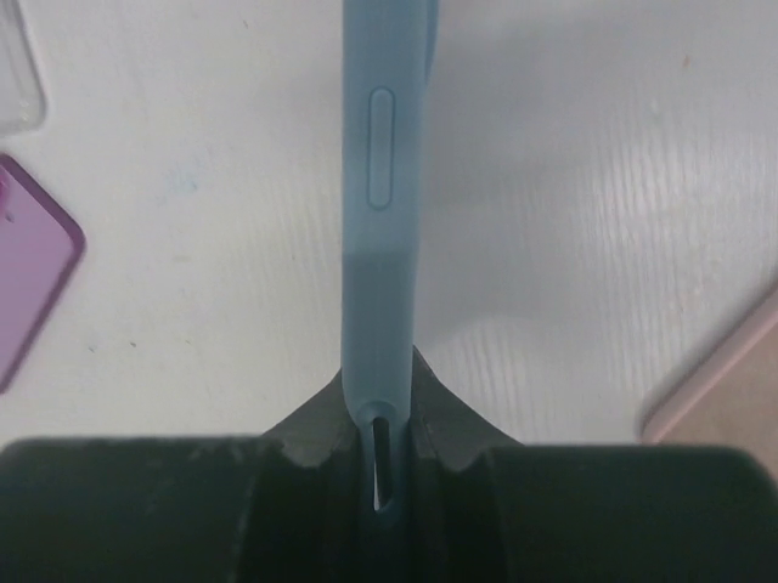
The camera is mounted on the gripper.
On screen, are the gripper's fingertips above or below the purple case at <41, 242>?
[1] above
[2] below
2
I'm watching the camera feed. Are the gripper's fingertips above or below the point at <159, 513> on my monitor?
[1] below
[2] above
2
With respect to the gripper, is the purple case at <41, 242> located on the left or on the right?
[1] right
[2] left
2
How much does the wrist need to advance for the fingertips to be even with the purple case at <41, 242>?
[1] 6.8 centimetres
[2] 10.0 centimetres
2
